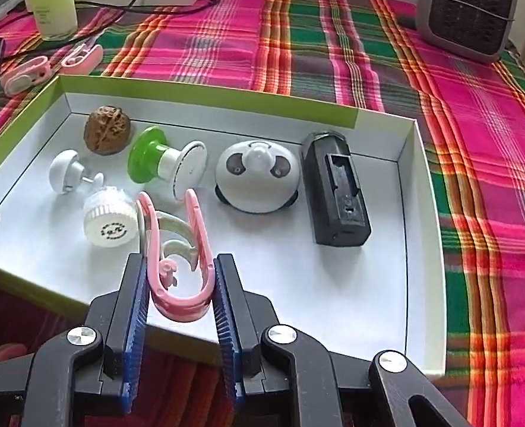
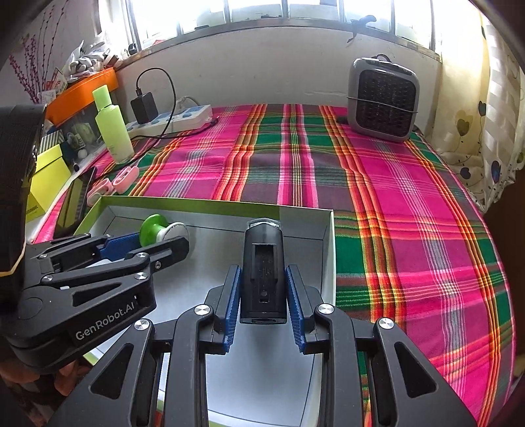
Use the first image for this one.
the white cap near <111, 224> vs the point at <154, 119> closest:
the white cap near <111, 224>
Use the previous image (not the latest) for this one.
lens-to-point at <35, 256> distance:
16.4 cm
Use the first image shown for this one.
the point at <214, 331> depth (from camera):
15.4 cm
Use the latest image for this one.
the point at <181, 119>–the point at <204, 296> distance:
33.2 cm
